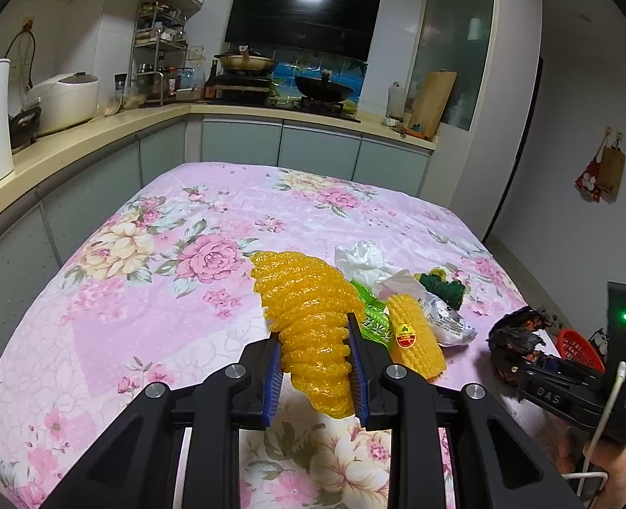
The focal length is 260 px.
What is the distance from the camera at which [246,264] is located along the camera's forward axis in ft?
0.929

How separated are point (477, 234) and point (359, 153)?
0.720 metres

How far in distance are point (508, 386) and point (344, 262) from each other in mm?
225

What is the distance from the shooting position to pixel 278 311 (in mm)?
98

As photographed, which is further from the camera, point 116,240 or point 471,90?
point 471,90

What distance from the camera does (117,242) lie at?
0.869 feet

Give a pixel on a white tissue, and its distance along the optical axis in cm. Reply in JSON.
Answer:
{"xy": [362, 260], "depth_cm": 26.8}

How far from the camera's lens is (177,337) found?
190mm

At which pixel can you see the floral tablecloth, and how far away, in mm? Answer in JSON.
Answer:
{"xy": [142, 282], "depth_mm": 230}

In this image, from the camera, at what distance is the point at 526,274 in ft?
5.805

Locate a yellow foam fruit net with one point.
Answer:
(302, 303)

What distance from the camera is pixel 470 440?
1.81 inches

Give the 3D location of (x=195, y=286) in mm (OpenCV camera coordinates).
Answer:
(-116, 31, 242)

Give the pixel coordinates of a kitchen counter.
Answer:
(77, 140)

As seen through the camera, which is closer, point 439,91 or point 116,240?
point 116,240

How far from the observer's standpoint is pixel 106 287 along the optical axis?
20.9cm

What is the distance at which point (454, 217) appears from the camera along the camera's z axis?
0.557m

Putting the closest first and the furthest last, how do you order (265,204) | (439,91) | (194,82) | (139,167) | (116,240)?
(116,240), (265,204), (139,167), (439,91), (194,82)

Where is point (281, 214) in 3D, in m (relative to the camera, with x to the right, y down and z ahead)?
(-0.047, -0.059, 0.385)

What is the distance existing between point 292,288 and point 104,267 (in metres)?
0.260

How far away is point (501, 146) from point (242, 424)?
1.311m
